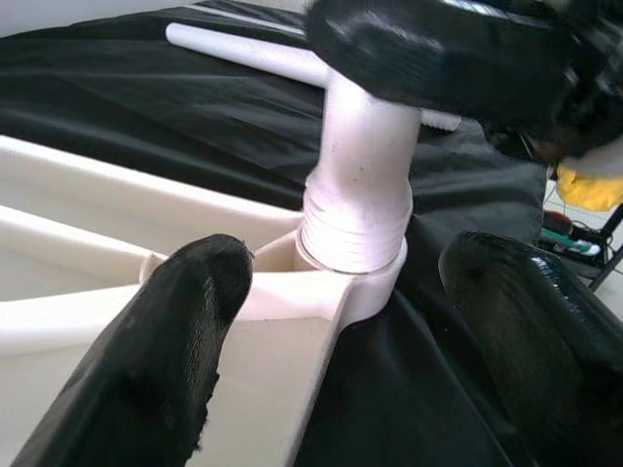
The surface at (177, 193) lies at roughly twenty-four centimetres from the camera.
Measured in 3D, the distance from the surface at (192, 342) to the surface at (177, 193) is nineteen centimetres.
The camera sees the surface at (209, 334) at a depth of eight centimetres.
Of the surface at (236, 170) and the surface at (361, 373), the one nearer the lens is the surface at (361, 373).
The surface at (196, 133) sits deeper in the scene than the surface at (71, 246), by seventeen centimetres.
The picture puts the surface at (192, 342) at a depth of seven centimetres.
